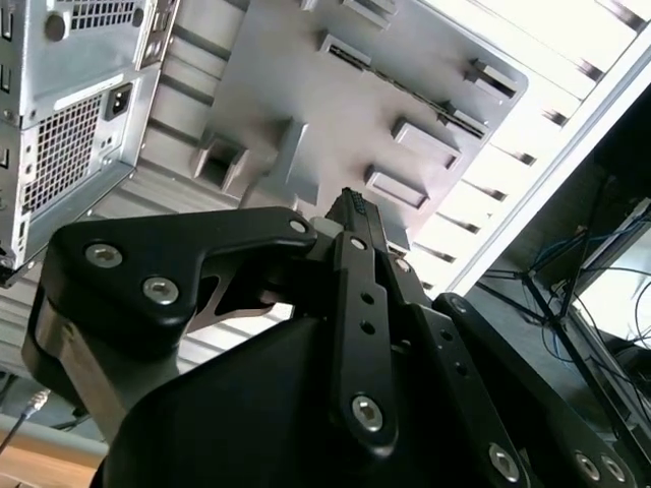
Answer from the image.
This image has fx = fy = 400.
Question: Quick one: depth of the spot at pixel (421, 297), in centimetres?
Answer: The spot at pixel (421, 297) sits about 11.6 centimetres away.

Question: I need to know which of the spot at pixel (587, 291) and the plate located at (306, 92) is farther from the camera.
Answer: My answer is the spot at pixel (587, 291).

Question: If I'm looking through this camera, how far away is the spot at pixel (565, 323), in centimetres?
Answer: Roughly 110.1 centimetres from the viewpoint.

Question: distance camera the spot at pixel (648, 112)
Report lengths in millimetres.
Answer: Depth: 1079 millimetres.

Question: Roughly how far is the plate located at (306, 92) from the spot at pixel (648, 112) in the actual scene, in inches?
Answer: Roughly 46.9 inches.

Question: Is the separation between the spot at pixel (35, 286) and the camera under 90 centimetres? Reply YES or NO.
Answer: YES

